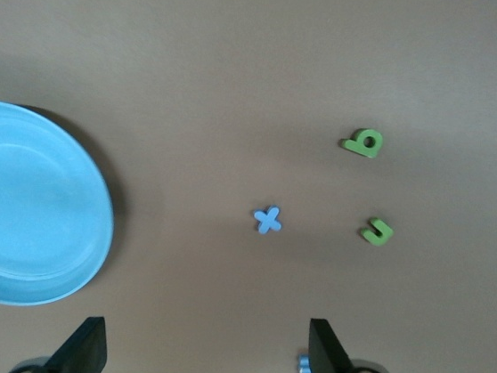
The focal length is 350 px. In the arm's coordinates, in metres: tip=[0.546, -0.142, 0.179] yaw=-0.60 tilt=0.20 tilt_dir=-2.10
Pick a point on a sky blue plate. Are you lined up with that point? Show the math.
Sky blue plate: at (27, 214)
Where the gripper would land: (215, 216)
Gap right in the picture: about -0.186 m
Gap up in the picture: about 0.007 m
Picture right, in the arm's axes = (cos(yaw), sin(yaw)) = (cos(-0.60), sin(-0.60)) = (0.825, -0.565)
Picture up, in the arm's axes = (-sin(yaw), cos(yaw)) = (0.565, 0.825)
Move = gap right * picture right + gap up * picture up = -0.186 * (0.825, -0.565) + 0.007 * (0.565, 0.825) = (-0.149, 0.111) m
Target = tip + move = (0.546, -0.142) + (-0.149, 0.111) = (0.397, -0.031) m
Length of the move = sqrt((-0.149)^2 + 0.111^2) = 0.186 m
Lined up (within 0.02 m)? 0.186 >= 0.02, so no
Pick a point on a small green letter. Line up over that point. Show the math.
Small green letter: at (365, 141)
Where the gripper would land: (215, 216)
Gap right in the picture: about 0.143 m
Gap up in the picture: about 0.071 m
Picture right, in the arm's axes = (cos(yaw), sin(yaw)) = (cos(-0.60), sin(-0.60)) = (0.825, -0.565)
Picture up, in the arm's axes = (-sin(yaw), cos(yaw)) = (0.565, 0.825)
Move = gap right * picture right + gap up * picture up = 0.143 * (0.825, -0.565) + 0.071 * (0.565, 0.825) = (0.158, -0.022) m
Target = tip + move = (0.546, -0.142) + (0.158, -0.022) = (0.704, -0.164) m
Length of the move = sqrt(0.158^2 + (-0.022)^2) = 0.160 m
Lined up before the move (within 0.02 m)? 0.160 >= 0.02, so no
